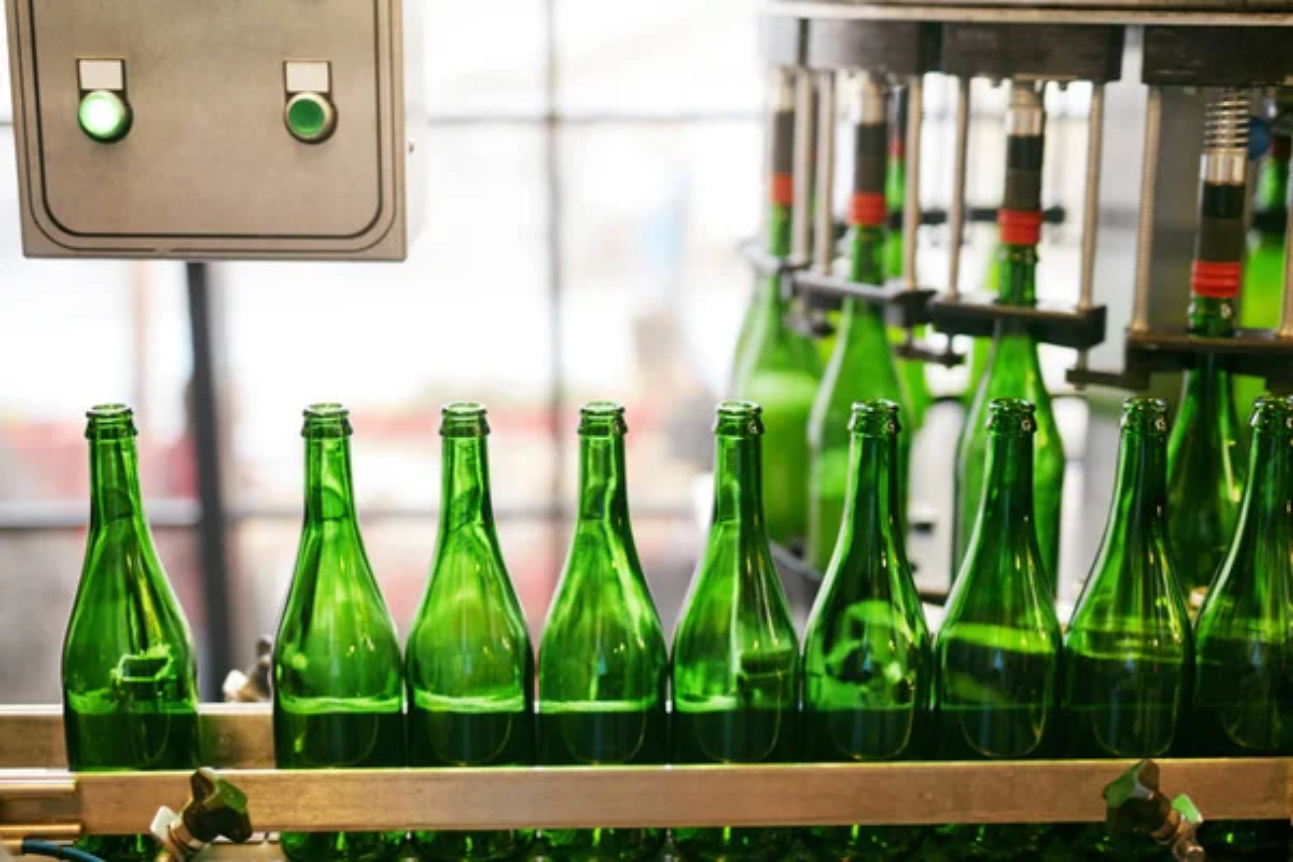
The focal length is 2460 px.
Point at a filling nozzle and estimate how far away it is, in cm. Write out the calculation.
Location: (1225, 138)
Edge pixels: (1220, 184), (1231, 87)
Apparent size = sqrt((1231 - 1220)^2 + (184 - 87)^2) = 98 px
Real size ≈ 7.1 cm
Depth = focal length * real size / apparent size = 2460 * 7.1 / 98 = 178.2 cm
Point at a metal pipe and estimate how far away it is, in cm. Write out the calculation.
Location: (1147, 207)
Edge pixels: (1138, 332), (1156, 87)
Apparent size = sqrt((1156 - 1138)^2 + (332 - 87)^2) = 246 px
Real size ≈ 18.0 cm
Depth = focal length * real size / apparent size = 2460 * 18.0 / 246 = 180.0 cm
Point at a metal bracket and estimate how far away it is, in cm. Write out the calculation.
Location: (1033, 50)
Edge pixels: (942, 50), (1121, 52)
Apparent size = sqrt((1121 - 942)^2 + (52 - 50)^2) = 179 px
Real size ≈ 13.2 cm
Depth = focal length * real size / apparent size = 2460 * 13.2 / 179 = 181.4 cm
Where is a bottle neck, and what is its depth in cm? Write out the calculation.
Location: (873, 494)
Edge pixels: (869, 548), (876, 436)
Apparent size = sqrt((876 - 869)^2 + (548 - 436)^2) = 112 px
Real size ≈ 7.8 cm
Depth = focal length * real size / apparent size = 2460 * 7.8 / 112 = 171.3 cm
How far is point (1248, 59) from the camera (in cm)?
173.5
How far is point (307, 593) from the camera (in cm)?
175.9
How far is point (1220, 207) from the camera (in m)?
1.811
